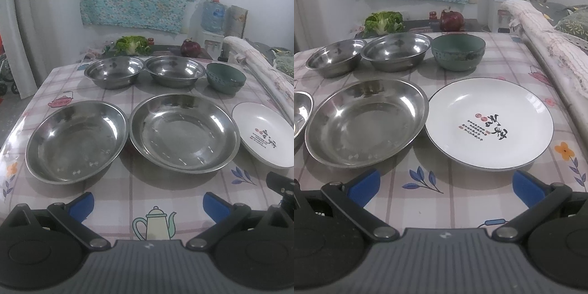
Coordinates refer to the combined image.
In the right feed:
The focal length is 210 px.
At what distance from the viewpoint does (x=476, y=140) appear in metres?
0.284

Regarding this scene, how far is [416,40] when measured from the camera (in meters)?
0.456

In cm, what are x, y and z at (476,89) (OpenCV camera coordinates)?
(6.0, -9.7, 33.7)

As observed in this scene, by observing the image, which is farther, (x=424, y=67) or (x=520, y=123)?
(x=424, y=67)

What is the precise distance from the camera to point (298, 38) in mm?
1277

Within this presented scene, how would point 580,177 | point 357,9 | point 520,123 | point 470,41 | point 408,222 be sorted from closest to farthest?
point 408,222 → point 580,177 → point 520,123 → point 470,41 → point 357,9

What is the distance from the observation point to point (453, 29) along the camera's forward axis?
2.260ft

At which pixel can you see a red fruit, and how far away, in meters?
[452, 21], 0.667 meters

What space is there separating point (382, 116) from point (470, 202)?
0.199 m

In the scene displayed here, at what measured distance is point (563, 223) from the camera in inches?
2.24

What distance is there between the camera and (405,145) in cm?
24.7

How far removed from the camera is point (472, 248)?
0.173ft

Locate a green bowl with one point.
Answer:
[458, 51]

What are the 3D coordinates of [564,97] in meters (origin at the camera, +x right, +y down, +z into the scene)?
(0.261, -0.098, 0.375)

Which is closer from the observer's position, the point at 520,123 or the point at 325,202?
the point at 325,202

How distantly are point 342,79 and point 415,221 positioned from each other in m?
0.372

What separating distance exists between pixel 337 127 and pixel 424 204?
0.645ft

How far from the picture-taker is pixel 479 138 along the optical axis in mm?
286

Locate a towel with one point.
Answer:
(582, 86)

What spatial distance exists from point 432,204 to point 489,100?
195 mm
